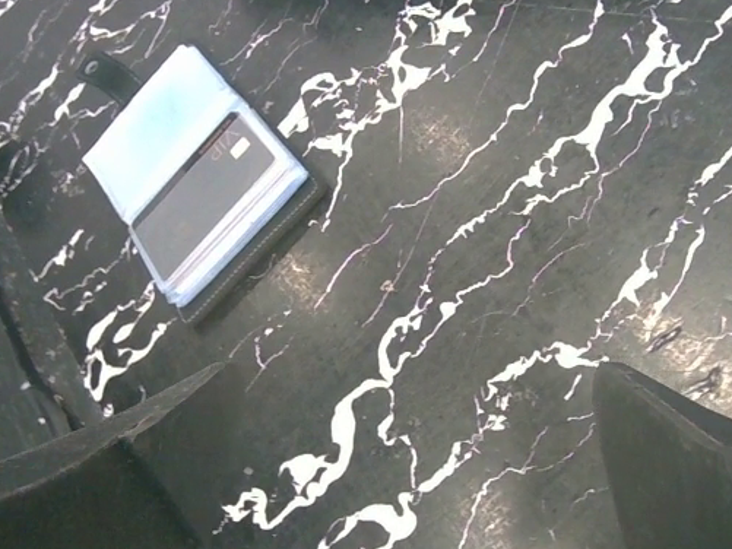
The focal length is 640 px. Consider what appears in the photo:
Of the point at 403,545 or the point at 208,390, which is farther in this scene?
the point at 403,545

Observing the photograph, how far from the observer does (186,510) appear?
11.5 centimetres

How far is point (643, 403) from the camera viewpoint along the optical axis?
4.38 inches

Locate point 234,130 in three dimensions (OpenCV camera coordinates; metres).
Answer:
(-0.069, -0.076, 0.345)

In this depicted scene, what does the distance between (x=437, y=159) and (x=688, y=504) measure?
0.744 feet

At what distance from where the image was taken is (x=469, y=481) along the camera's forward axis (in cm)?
25.0

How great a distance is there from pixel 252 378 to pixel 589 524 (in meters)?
0.17

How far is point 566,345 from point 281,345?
0.14 meters

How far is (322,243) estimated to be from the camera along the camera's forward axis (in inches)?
12.44

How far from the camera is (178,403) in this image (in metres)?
0.12

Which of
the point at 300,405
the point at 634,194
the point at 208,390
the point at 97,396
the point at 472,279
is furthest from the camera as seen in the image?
the point at 97,396

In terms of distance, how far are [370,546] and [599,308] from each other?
13.7 centimetres

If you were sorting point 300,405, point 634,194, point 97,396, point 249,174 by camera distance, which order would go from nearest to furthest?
point 634,194 → point 300,405 → point 249,174 → point 97,396

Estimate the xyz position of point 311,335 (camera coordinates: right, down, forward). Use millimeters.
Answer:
(-25, 29, 304)

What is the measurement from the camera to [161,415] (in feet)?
0.35

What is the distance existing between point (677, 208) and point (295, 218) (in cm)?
17.7

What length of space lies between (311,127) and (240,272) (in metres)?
0.09

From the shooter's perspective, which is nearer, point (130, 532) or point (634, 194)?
point (130, 532)

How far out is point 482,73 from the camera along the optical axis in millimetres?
301

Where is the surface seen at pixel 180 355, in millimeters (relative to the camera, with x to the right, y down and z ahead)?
(-95, 42, 338)

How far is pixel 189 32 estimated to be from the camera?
40.7cm

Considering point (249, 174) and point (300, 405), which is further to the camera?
point (249, 174)

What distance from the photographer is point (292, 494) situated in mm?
286
